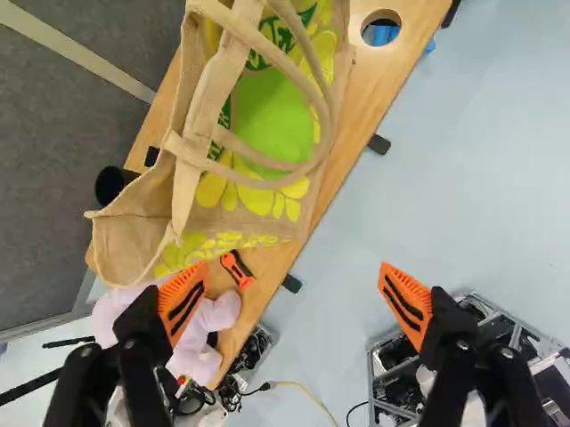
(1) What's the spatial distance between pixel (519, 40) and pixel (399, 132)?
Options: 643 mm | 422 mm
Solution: 643 mm
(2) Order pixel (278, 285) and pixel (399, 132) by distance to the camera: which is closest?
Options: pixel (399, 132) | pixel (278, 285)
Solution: pixel (278, 285)
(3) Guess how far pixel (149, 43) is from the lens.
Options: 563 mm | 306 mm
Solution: 563 mm
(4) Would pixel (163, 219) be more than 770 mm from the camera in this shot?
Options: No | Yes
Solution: No
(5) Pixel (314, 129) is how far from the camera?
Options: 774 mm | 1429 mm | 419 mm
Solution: 419 mm
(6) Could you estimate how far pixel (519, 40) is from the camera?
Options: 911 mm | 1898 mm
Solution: 911 mm
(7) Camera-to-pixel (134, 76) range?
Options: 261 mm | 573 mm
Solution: 573 mm
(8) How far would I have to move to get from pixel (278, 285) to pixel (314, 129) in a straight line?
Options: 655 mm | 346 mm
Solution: 346 mm
